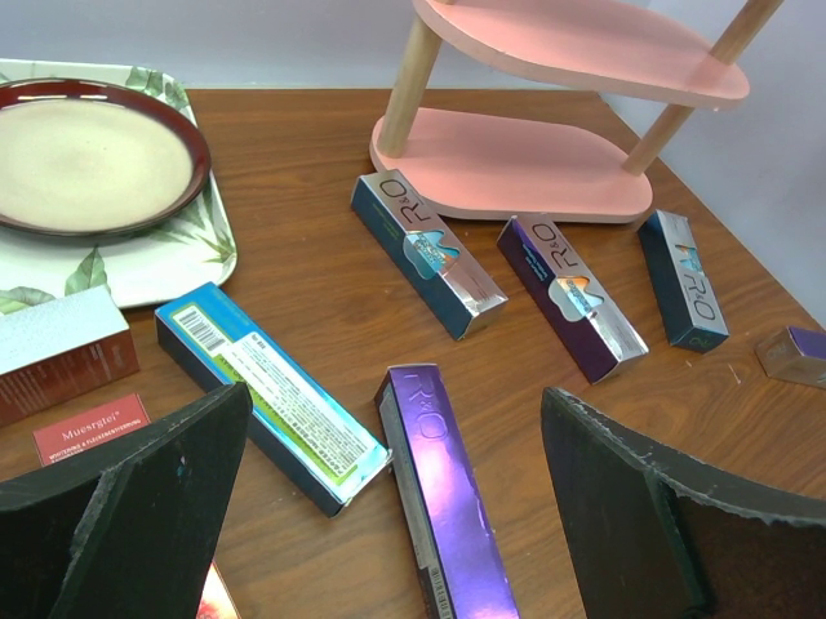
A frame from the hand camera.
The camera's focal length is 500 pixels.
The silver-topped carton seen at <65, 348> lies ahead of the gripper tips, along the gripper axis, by 4.1 inches.
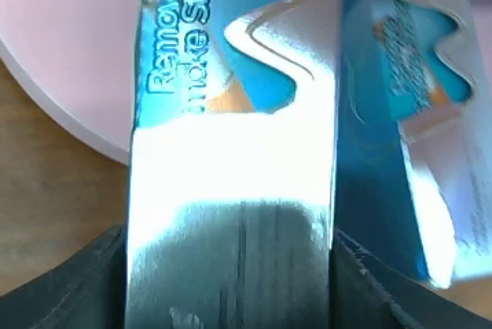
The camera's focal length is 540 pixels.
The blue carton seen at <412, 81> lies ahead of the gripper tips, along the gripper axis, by 2.5 inches.
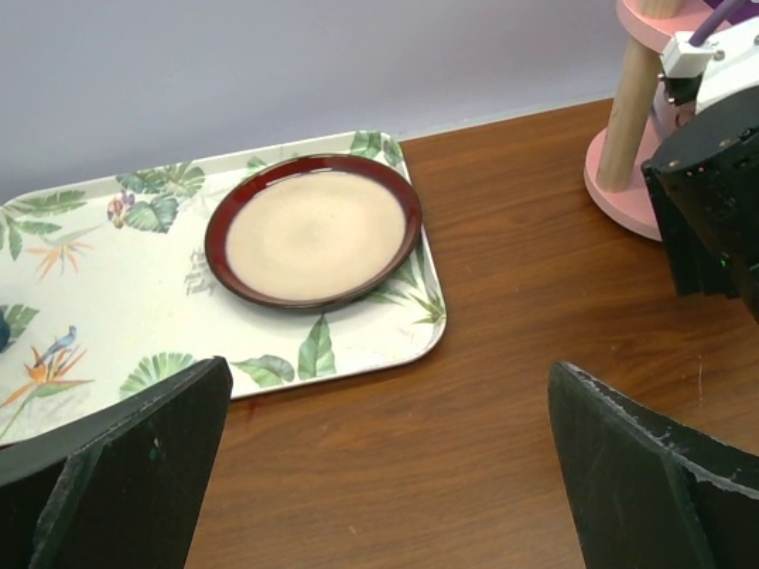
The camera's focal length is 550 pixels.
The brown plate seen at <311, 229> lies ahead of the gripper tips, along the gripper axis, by 12.3 inches.
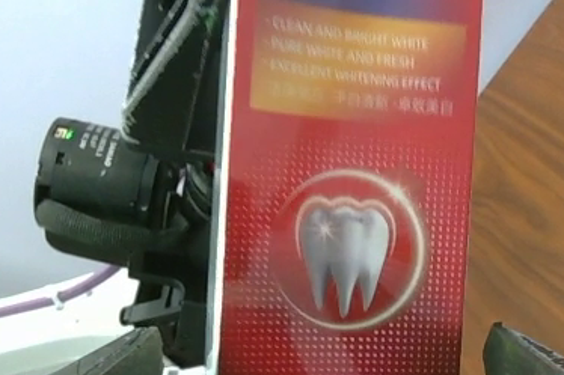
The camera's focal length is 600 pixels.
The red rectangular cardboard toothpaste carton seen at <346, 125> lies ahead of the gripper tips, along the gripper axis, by 0.8 inches.
